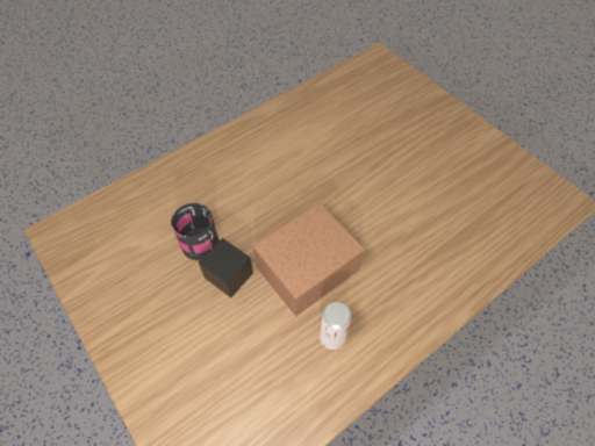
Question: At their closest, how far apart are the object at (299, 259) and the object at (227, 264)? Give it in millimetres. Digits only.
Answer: 14

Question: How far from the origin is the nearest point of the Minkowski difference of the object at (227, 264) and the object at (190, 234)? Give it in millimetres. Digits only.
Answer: 24

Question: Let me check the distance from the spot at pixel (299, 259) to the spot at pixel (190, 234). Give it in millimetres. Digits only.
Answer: 295

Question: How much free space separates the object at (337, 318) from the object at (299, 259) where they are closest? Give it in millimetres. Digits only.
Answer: 54

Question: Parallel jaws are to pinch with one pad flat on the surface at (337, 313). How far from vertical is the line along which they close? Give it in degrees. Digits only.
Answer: 0

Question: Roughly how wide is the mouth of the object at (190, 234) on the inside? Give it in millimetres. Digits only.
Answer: 84

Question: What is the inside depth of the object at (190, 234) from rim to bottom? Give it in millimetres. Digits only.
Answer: 99

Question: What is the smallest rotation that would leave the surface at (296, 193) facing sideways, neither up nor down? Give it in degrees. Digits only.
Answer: 90

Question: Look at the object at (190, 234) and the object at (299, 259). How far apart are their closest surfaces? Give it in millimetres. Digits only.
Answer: 100

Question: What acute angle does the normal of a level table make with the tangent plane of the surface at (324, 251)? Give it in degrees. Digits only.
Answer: 90

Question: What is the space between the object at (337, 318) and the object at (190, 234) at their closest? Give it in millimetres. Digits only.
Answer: 300

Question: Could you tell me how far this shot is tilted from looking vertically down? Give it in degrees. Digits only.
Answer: 32

